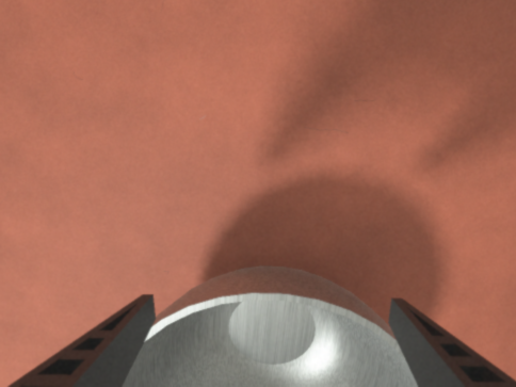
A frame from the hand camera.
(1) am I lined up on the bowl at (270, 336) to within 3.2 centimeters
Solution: No
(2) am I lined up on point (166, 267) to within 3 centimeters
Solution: No
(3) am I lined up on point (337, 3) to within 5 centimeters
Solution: No
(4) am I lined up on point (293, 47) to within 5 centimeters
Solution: No
